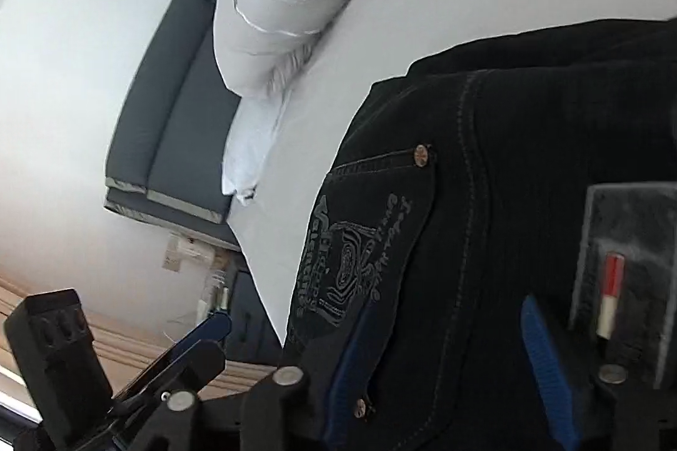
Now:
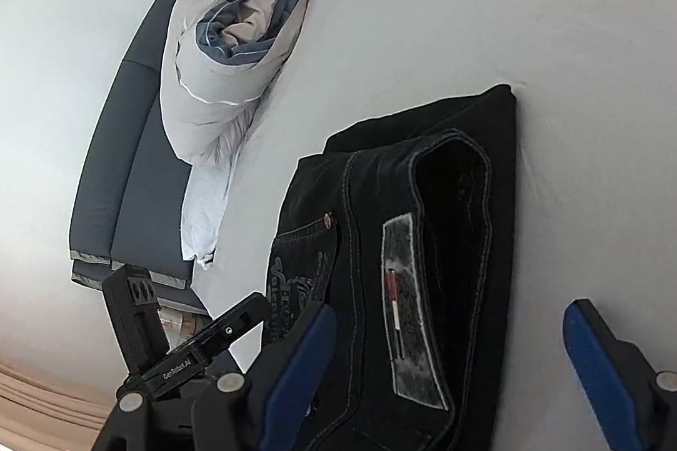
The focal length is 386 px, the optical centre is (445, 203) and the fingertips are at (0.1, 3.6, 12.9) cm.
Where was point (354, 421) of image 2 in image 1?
[449, 440]
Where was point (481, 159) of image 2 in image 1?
out of view
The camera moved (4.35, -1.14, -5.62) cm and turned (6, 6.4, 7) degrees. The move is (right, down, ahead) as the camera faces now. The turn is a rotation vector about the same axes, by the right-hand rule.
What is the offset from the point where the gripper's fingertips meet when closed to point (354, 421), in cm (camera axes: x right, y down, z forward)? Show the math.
Match in image 1: (449, 440)
Lens distortion: too large to triangulate
Depth ≈ 16.9 cm
Right of the camera ≈ -4.6 cm
Down from the camera ≈ 11.1 cm
Offset = (right, down, depth) − fingertips = (-4.6, 11.1, 16.9) − (0.1, 3.6, 12.9) = (-4.7, 7.5, 4.0) cm
Between the fingers? no
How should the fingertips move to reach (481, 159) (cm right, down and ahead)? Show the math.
Match in image 1: out of view, so can't triangulate
Depth ≈ 16.3 cm
Right of the camera = (x − centre x) × depth ÷ focal length = (481 − 445) × 16.3 ÷ 386 = 1.5 cm
Down from the camera = (y − centre y) × depth ÷ focal length = (159 − 203) × 16.3 ÷ 386 = -1.9 cm
Offset = (right, down, depth) − fingertips = (1.5, -1.9, 16.3) − (0.1, 3.6, 12.9) = (1.4, -5.5, 3.4) cm
Between the fingers? no
